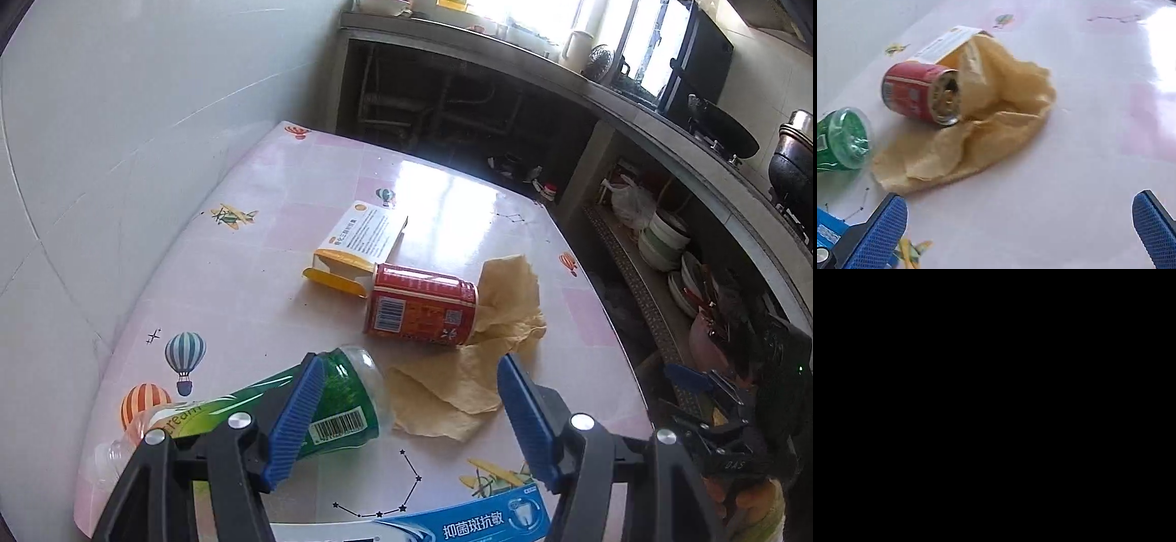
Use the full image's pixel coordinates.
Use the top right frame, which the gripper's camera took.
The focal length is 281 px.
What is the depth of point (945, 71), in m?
0.276
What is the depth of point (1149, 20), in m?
0.377
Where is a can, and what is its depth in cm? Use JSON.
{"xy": [922, 93], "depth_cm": 26.5}
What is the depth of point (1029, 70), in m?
0.271
